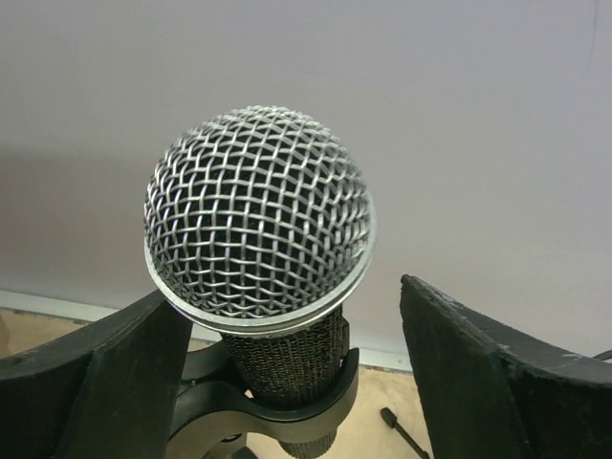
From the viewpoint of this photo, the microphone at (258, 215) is 79 mm away.
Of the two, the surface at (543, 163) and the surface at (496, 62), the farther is the surface at (543, 163).
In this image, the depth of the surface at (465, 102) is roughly 267 mm.
